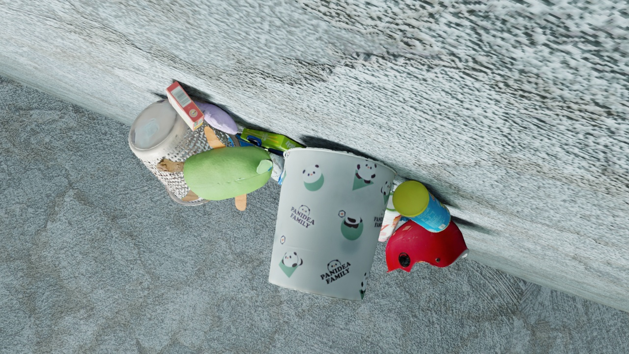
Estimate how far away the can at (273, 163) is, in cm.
116.3
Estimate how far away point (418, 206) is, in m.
0.911
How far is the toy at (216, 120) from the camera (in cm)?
90.0
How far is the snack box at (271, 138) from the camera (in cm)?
100.7
